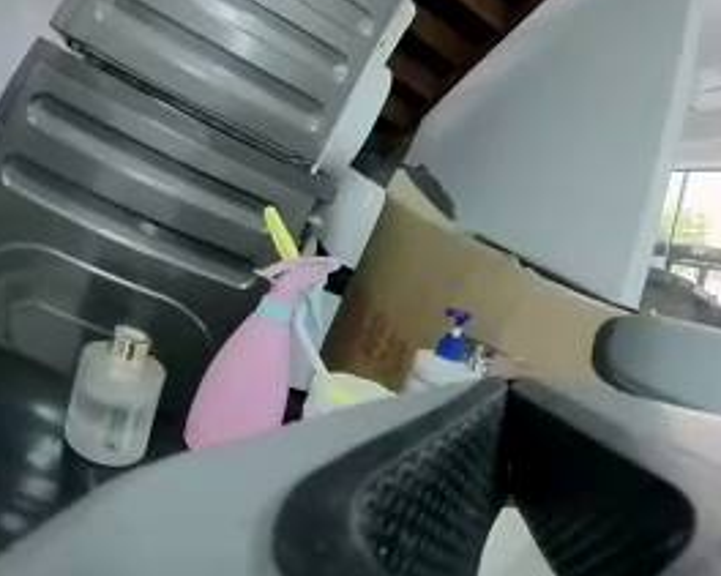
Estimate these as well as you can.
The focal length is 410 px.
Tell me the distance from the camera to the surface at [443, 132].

Around 2140 mm.

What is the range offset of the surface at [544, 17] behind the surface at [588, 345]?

Around 886 mm deeper.

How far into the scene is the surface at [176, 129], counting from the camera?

609 mm from the camera.

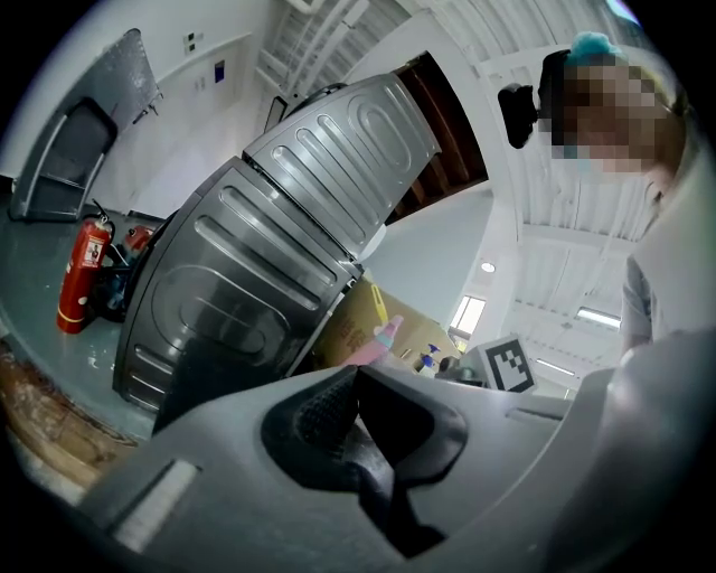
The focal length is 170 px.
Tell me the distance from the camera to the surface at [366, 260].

Around 2044 mm.

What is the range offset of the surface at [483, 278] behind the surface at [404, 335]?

Around 1990 mm deeper.

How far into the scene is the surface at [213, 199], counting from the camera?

308 mm from the camera.

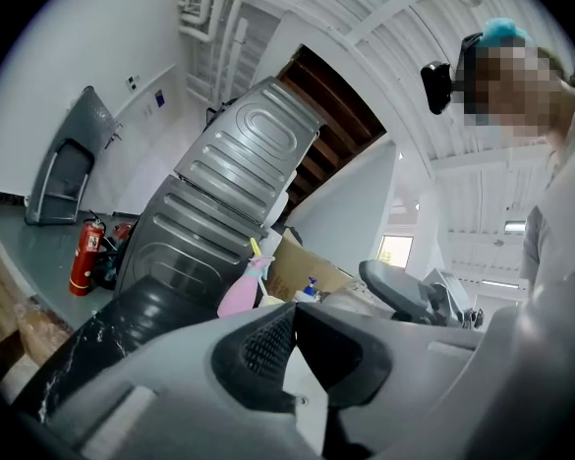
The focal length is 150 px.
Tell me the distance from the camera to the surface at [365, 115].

Around 1316 mm.

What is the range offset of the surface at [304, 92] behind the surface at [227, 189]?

Around 614 mm deeper.

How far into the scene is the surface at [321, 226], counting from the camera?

1727 mm from the camera.

